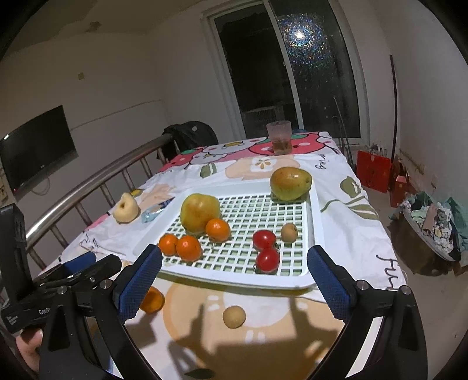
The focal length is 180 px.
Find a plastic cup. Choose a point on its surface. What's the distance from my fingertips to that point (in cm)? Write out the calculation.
Where the fingertips would meet: at (233, 244), depth ≈ 12.9 cm
Plastic cup: at (279, 137), depth ≈ 57.0 cm
Forward = object depth - fingertip depth = 57.0 - 12.9 = 44.1 cm
Right of the fingertips ≈ 15.7 cm
Down from the fingertips ≈ -23.1 cm
Distance = sqrt(forward^2 + right^2 + down^2) = sqrt(44.1^2 + 15.7^2 + (-23.1)^2) = 52.2 cm
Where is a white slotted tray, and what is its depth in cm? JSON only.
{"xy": [311, 210], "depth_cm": 25.5}
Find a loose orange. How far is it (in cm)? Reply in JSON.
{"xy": [151, 300], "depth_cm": 19.1}
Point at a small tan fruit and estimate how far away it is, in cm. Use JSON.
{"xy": [289, 232], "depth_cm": 23.4}
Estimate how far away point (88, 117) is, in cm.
121.8
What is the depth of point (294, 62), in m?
1.460
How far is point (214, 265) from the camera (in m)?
0.239
